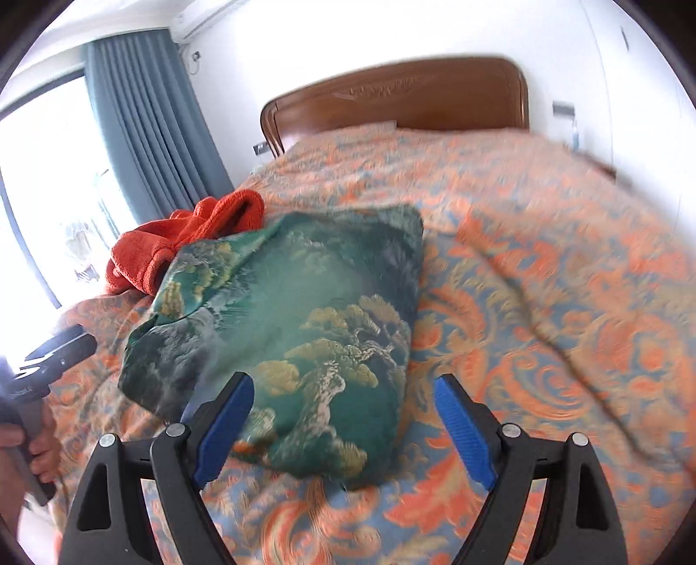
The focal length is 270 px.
Question: Could you check which is nearer to the camera, the point at (484, 211) or the point at (282, 454)? Reply in plain English.
Answer: In this photo, of the point at (484, 211) and the point at (282, 454), the one closer to the camera is the point at (282, 454).

Question: Where along the depth axis is the point at (215, 493), counting from the camera? Answer in m. Reply in plain English.
Answer: The estimated depth of the point at (215, 493) from the camera is 0.176 m.

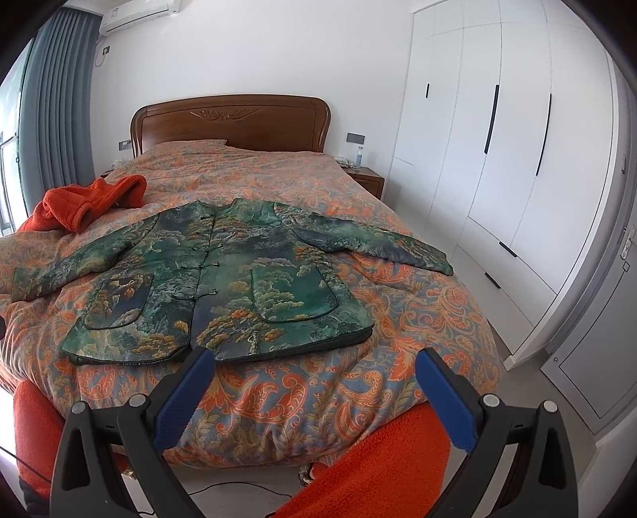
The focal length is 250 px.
Question: Could you check which is nearer to the camera, the point at (233, 182) or the point at (235, 453)? Reply in plain English.
Answer: In this photo, of the point at (233, 182) and the point at (235, 453), the one closer to the camera is the point at (235, 453).

Question: Where along the depth axis is the point at (251, 471), counting from the camera? Answer in m. Reply in plain English.
Answer: The estimated depth of the point at (251, 471) from the camera is 0.579 m.

